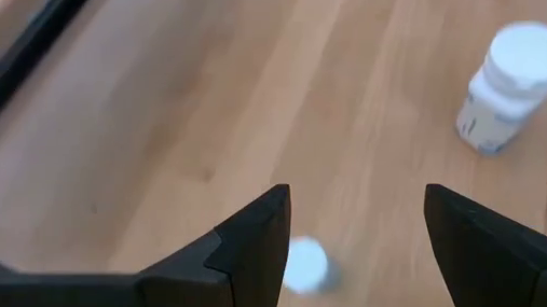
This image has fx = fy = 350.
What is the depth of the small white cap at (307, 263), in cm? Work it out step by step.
Physical size ≈ 2.8 cm
Endpoints: (302, 293), (312, 238)
Size in pixels = √((312 - 302)² + (293 - 238)²) = 56 px
Depth = focal length · physical size / size in pixels = 350 · 2.8 / 56 = 17.5 cm
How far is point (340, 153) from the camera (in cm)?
26.5
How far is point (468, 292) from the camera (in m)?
0.079
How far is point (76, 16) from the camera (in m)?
0.390
